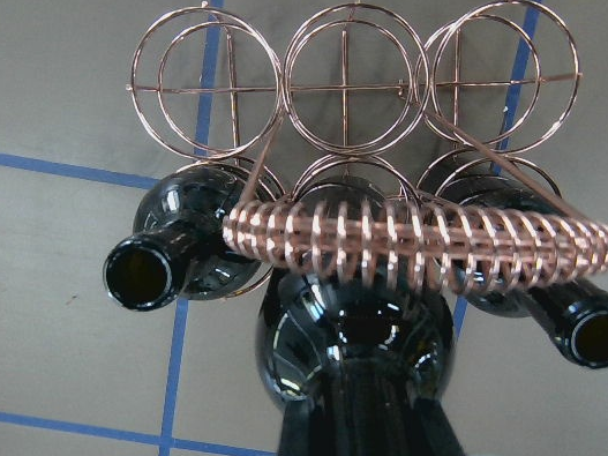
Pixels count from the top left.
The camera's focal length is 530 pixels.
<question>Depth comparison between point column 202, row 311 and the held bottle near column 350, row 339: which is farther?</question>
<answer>point column 202, row 311</answer>
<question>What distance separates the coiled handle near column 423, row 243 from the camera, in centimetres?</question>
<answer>11.8 centimetres</answer>
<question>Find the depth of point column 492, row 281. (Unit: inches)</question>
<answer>4.8 inches</answer>
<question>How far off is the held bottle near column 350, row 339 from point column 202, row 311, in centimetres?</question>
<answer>31.9 centimetres</answer>
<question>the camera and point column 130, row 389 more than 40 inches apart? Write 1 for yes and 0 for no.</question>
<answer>0</answer>
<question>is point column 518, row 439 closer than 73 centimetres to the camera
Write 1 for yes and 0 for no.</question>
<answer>1</answer>
